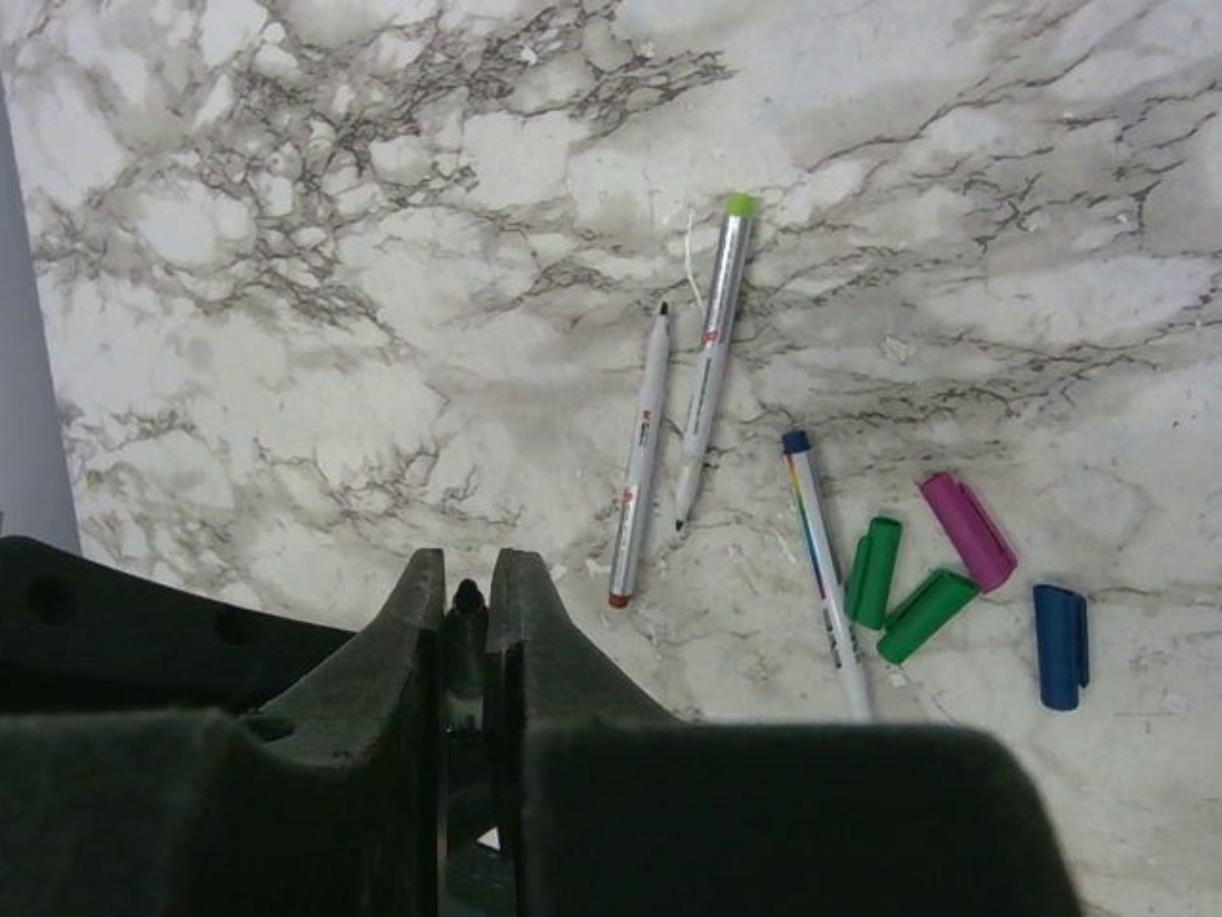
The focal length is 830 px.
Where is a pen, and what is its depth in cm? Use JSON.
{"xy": [652, 396], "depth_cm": 33.5}
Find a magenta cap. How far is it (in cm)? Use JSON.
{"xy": [955, 505], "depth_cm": 27.8}
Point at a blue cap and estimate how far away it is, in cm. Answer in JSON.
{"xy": [1062, 606], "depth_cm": 26.6}
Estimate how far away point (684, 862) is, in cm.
3.1
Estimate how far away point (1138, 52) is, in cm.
23.4
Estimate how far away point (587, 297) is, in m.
0.353
